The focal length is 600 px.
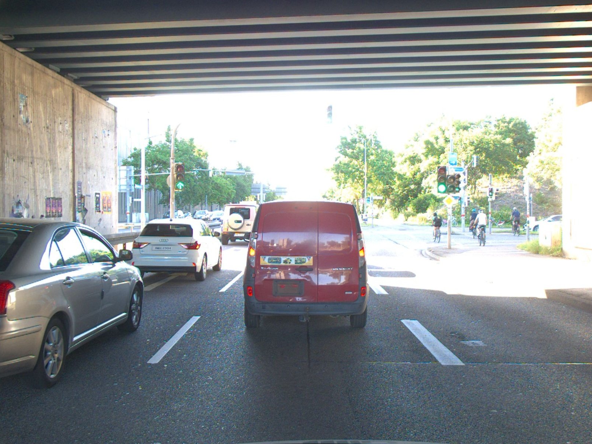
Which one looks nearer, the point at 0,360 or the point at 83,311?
the point at 0,360

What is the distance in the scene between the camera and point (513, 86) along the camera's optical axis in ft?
59.0

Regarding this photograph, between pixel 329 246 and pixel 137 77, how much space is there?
1184 cm

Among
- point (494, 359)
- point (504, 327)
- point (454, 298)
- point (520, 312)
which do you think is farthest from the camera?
point (454, 298)

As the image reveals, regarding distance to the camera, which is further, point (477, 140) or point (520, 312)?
point (477, 140)

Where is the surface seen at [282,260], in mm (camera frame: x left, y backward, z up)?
(170, -7816, -483)

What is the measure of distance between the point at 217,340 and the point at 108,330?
1.34 m

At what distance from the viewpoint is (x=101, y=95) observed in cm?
1975

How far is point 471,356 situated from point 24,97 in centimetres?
1130

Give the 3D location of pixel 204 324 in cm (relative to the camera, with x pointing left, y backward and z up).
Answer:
(132, -874, -142)

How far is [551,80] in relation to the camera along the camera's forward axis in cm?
1772

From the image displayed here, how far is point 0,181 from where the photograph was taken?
40.9ft

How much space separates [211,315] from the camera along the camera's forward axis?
31.0 feet

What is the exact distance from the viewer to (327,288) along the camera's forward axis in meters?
7.80

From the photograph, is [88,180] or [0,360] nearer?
[0,360]

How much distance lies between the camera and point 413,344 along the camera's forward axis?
7354 mm

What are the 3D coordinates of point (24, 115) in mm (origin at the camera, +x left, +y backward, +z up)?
(6047, -13548, 2265)

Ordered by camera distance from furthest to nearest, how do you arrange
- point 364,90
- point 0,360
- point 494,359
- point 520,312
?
point 364,90 > point 520,312 > point 494,359 > point 0,360

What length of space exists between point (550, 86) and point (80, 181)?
14033 mm

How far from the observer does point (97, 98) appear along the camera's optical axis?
18264mm

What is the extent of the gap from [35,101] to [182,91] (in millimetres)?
6047

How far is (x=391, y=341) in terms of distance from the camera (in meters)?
7.59

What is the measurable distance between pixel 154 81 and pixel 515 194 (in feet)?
192
